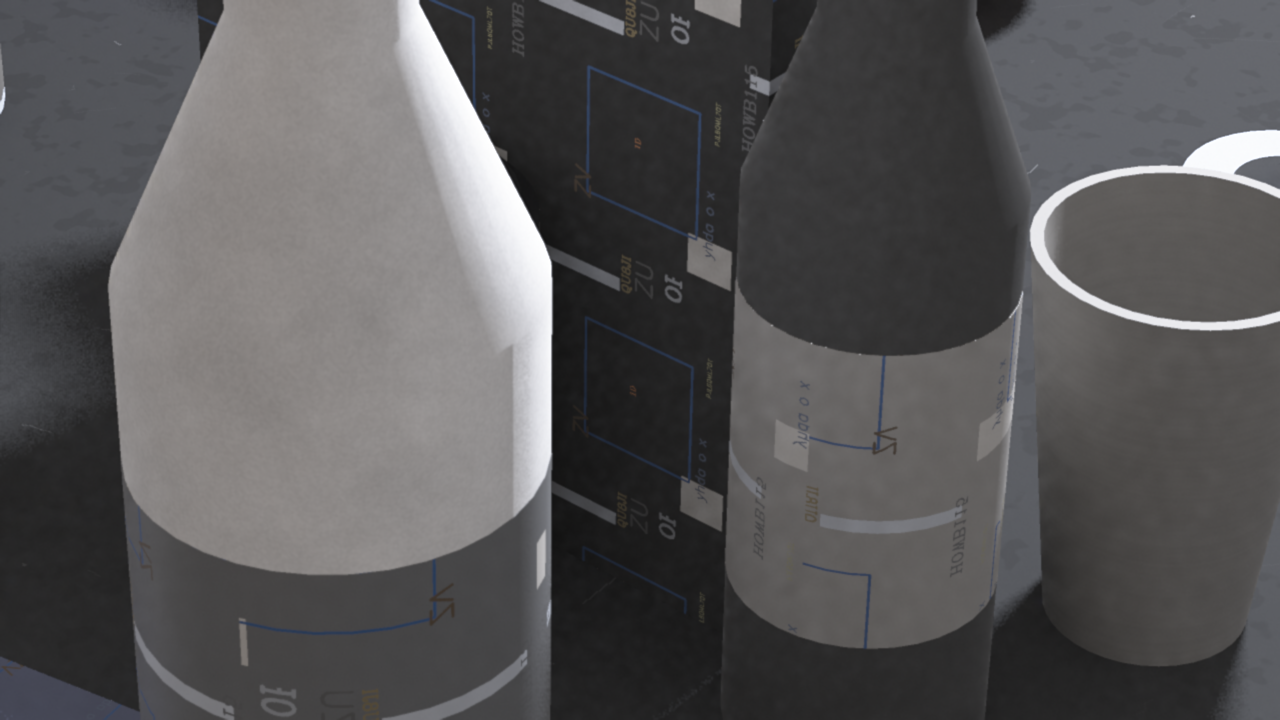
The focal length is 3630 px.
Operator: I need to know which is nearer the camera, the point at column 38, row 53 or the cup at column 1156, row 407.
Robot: The cup at column 1156, row 407.
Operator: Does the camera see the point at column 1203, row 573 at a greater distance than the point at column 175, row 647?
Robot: Yes.
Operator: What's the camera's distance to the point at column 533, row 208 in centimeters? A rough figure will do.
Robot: Roughly 80 cm.
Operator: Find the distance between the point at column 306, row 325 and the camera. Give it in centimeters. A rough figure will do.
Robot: Roughly 59 cm.
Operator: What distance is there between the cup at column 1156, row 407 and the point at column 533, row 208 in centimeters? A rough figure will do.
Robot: Roughly 14 cm.
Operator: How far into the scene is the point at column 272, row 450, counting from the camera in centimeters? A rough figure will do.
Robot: Roughly 60 cm.
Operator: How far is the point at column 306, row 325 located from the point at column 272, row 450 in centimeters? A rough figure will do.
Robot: Roughly 2 cm.
